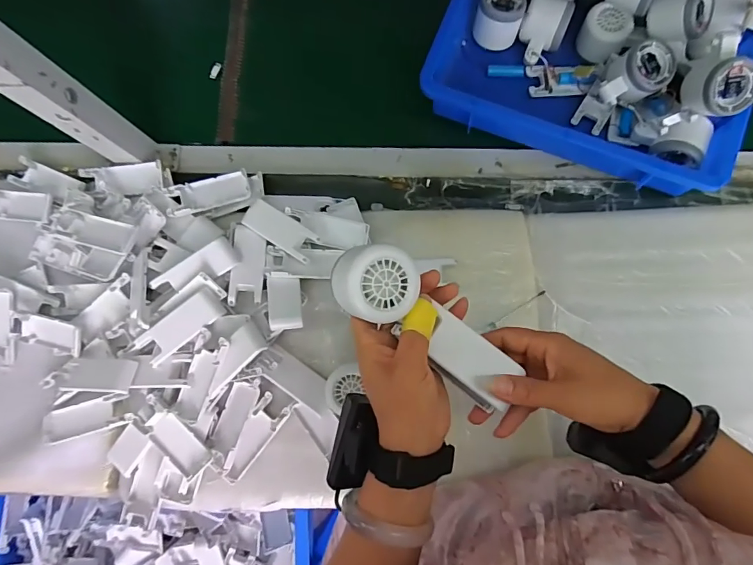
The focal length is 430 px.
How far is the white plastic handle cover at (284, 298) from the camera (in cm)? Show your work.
Opposite edges: (283, 272), (285, 330)
Real size: about 6.9 cm
Apparent size = sqrt((285 - 283)^2 + (330 - 272)^2) = 58 px
Depth = focal length * real size / apparent size = 430 * 6.9 / 58 = 51.2 cm
